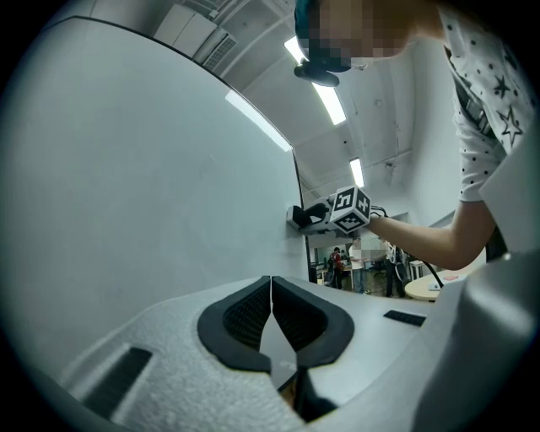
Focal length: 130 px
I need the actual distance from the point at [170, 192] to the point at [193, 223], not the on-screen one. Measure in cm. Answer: 6 centimeters
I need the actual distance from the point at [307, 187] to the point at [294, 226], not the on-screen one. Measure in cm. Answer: 399 centimeters
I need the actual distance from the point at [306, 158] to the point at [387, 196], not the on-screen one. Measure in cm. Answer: 318 centimeters
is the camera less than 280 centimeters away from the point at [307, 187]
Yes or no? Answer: no
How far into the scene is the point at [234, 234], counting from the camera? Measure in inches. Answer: 9 inches
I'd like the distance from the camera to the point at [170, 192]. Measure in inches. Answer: 6 inches
